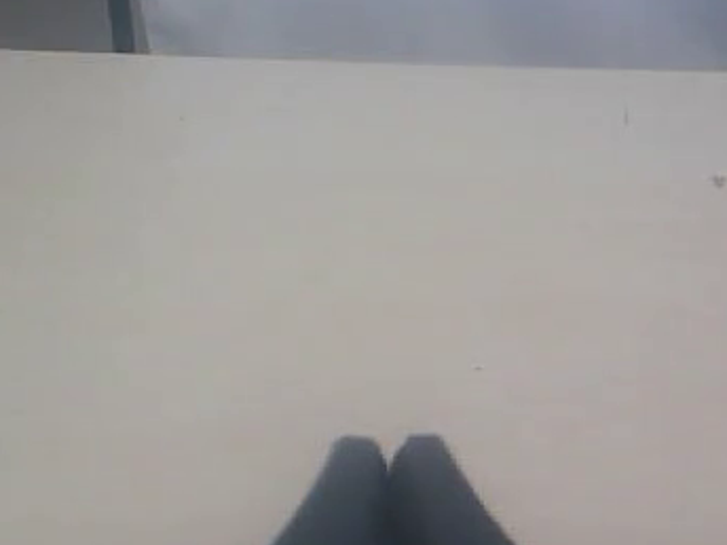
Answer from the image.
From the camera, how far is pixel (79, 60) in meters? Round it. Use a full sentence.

The distance from the camera to pixel (79, 60) comes out to 0.67 m.

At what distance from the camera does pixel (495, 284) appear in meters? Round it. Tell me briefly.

Pixel (495, 284) sits 0.48 m from the camera.

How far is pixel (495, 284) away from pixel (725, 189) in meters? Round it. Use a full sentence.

The actual distance between pixel (495, 284) and pixel (725, 189) is close to 0.17 m.

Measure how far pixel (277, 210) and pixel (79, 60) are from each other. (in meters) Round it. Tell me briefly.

The estimated distance from pixel (79, 60) to pixel (277, 210) is 0.23 m.

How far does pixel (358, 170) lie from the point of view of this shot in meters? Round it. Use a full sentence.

In this image, the depth of pixel (358, 170) is roughly 0.57 m.

